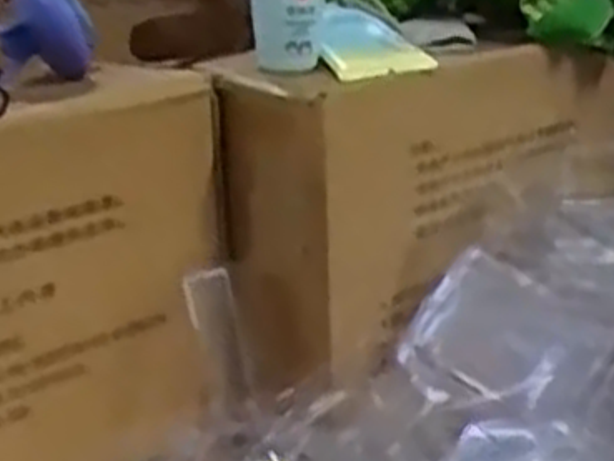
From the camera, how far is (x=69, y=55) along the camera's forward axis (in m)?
0.665

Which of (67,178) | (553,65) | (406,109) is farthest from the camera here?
(553,65)

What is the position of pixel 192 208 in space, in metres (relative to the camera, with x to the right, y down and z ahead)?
(-0.059, -0.011, 0.665)

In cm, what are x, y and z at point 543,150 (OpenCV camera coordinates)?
(14.1, -4.8, 75.9)

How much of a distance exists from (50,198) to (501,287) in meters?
0.235

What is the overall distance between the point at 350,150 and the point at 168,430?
0.170m

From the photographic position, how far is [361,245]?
2.209 ft

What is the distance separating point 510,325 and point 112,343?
7.97 inches

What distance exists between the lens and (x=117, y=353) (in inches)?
25.78

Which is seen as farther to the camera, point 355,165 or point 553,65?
point 553,65

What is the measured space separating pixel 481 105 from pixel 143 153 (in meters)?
0.201

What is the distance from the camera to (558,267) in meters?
0.664

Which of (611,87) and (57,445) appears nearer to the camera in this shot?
(57,445)

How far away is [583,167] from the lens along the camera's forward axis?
778 mm

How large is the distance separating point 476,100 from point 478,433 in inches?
8.06

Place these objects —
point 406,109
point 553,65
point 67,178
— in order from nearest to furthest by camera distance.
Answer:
point 67,178 → point 406,109 → point 553,65

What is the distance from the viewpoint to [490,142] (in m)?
0.731

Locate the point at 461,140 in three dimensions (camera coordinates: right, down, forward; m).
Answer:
(0.087, -0.050, 0.714)

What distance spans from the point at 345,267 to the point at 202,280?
0.079 meters

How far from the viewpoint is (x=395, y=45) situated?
707mm

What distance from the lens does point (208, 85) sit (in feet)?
2.170

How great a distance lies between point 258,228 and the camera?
686 millimetres

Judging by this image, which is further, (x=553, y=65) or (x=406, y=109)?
(x=553, y=65)
